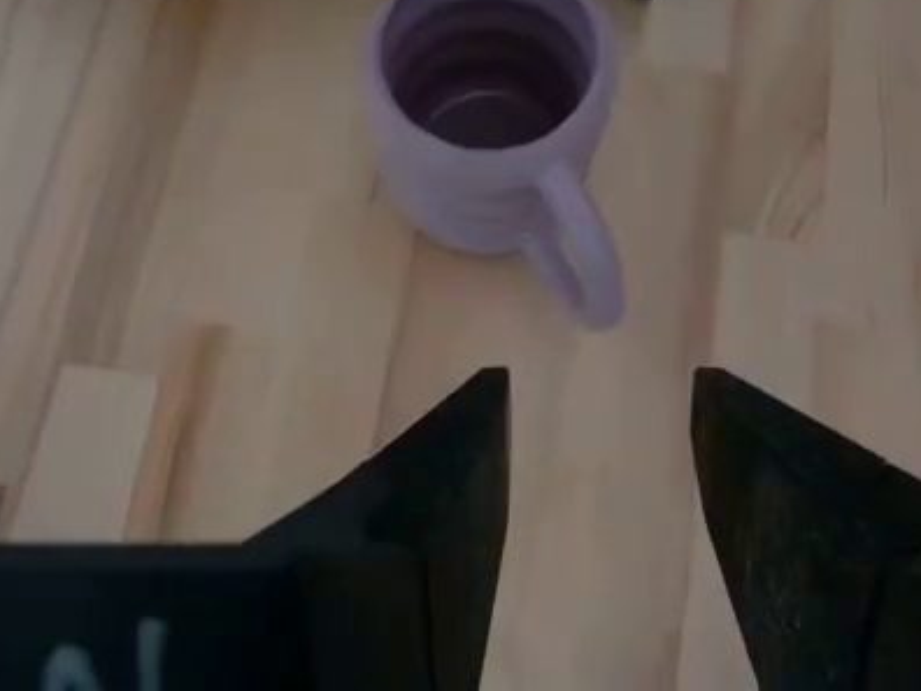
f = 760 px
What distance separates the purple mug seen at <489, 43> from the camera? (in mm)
About 287 millimeters
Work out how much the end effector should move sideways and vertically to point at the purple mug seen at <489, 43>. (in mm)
Left 32 millimeters, then up 43 millimeters
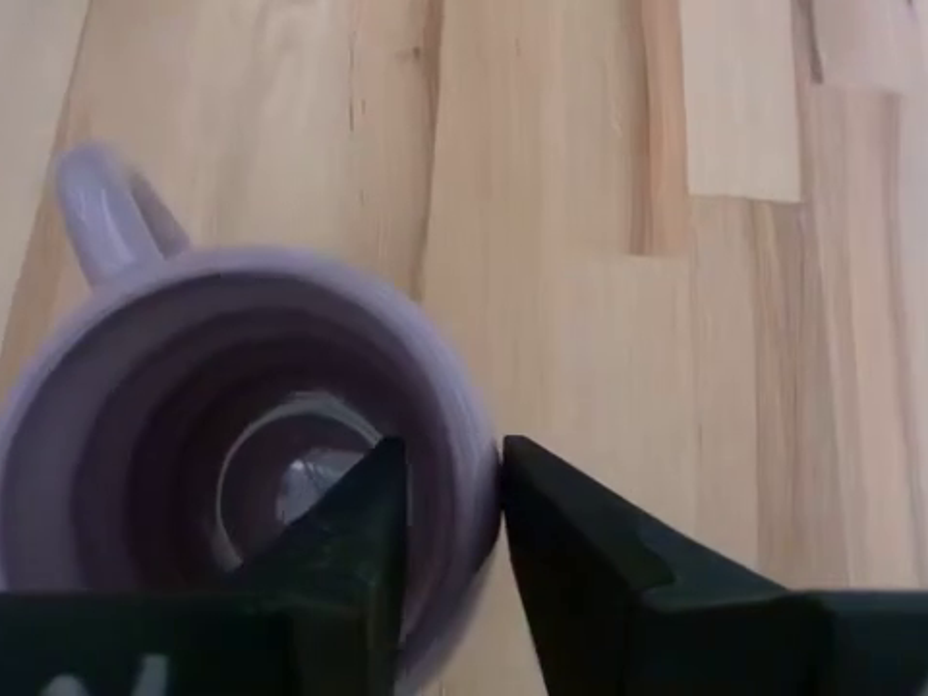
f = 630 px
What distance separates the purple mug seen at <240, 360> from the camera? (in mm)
About 128 millimeters
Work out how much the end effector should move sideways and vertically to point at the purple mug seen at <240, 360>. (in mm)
Left 43 millimeters, then up 9 millimeters
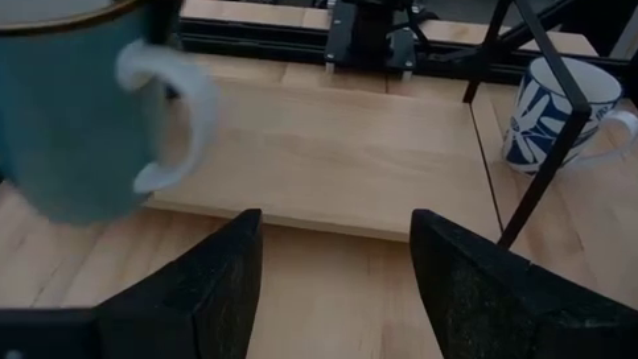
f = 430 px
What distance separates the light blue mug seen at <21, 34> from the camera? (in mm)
About 138 millimeters
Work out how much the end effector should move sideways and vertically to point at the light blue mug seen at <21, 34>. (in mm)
Left 103 millimeters, then up 46 millimeters
